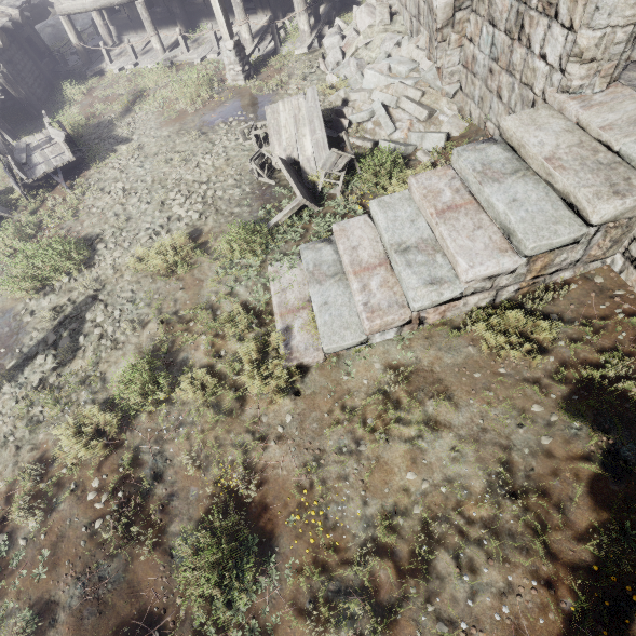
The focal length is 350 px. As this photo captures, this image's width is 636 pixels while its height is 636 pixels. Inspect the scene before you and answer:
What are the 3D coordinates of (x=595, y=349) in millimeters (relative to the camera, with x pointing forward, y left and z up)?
(4656, -3647, -416)

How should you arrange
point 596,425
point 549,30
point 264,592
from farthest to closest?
point 549,30, point 264,592, point 596,425

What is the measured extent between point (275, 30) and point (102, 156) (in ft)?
25.3

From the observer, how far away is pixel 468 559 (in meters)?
4.04

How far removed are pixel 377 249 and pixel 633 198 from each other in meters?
3.26

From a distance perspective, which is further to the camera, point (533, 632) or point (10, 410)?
point (10, 410)

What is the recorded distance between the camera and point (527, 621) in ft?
11.9

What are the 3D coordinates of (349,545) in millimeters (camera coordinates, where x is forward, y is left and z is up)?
(4400, -392, -2923)

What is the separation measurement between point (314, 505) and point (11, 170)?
13.9 meters

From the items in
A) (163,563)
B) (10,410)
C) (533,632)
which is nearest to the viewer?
(533,632)

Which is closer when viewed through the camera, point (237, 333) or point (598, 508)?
point (598, 508)

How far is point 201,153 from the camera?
10.0 metres

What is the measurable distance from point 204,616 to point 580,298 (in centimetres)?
675

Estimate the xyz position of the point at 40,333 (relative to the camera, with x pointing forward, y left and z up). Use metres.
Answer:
(7.26, 5.99, -0.33)

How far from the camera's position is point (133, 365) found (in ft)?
20.8

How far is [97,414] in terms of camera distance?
5727mm

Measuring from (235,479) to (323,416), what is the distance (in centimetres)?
168

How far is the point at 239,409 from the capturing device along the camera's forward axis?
578 cm

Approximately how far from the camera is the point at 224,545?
4.55 m

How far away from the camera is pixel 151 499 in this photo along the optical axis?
208 inches

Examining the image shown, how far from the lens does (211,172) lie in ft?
31.0

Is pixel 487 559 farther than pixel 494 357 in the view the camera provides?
No

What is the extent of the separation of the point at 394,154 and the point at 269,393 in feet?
18.7
